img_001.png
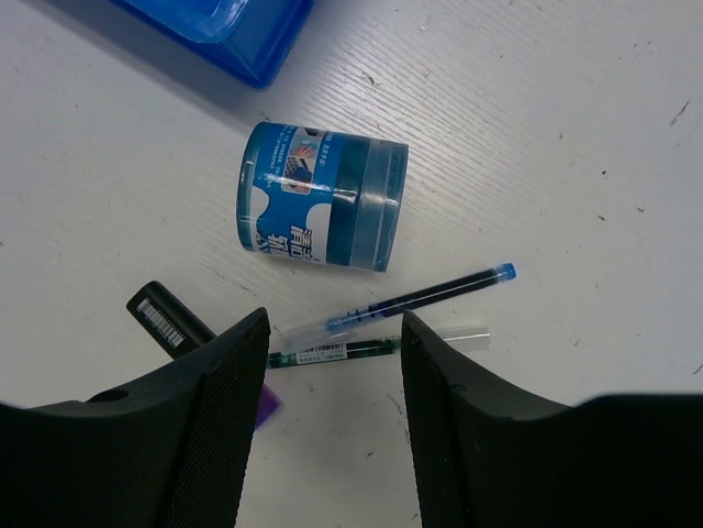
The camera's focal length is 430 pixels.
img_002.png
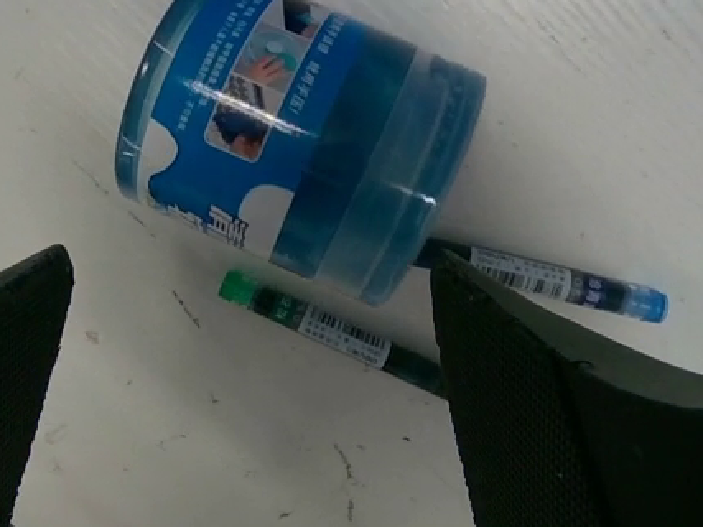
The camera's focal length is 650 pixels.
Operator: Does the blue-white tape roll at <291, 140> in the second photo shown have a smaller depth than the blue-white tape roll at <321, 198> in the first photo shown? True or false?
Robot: true
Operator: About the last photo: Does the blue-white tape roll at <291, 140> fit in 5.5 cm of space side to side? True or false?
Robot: false
